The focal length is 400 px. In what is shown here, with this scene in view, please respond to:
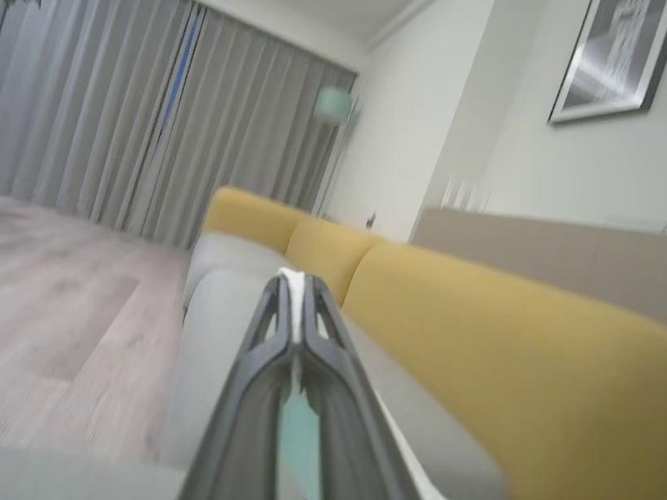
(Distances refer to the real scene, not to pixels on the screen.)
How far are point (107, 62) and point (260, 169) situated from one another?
1528 mm

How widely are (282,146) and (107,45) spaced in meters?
1.660

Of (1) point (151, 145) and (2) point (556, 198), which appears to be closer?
(2) point (556, 198)

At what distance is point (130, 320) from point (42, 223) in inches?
62.40

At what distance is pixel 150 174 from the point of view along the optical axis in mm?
3325

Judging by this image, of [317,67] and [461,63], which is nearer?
[461,63]

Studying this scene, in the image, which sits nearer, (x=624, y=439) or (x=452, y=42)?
(x=624, y=439)

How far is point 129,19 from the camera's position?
3109mm

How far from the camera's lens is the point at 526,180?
1.819 m

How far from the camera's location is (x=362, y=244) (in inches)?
70.85

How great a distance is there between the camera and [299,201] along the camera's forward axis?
12.335 feet

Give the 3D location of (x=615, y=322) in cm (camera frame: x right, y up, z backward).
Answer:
(51.2, -13.2, -76.5)

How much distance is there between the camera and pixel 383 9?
10.170 feet

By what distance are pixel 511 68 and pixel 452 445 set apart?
193.1 cm

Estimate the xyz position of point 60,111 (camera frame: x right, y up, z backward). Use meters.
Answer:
(-2.233, 1.139, -3.040)

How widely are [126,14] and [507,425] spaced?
12.524ft

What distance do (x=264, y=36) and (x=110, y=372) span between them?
3.239 meters

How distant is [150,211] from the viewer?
3.365 metres

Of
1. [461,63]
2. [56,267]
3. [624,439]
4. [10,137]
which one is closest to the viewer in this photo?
[624,439]

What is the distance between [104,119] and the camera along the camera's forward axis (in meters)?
3.152

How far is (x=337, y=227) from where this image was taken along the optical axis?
2.140 m

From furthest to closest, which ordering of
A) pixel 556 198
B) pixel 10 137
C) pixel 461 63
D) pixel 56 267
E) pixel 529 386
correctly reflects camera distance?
pixel 10 137 → pixel 461 63 → pixel 56 267 → pixel 556 198 → pixel 529 386

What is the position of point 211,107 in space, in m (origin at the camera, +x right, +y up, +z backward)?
(-1.064, 1.245, -3.409)
